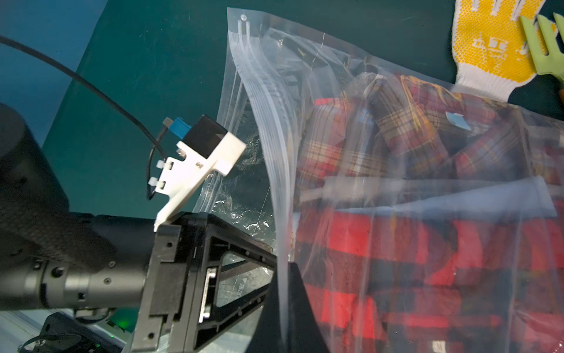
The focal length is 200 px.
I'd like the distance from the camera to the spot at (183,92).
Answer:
approx. 353 mm
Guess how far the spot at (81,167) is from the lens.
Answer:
approx. 359 mm
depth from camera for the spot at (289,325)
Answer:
approx. 63 mm
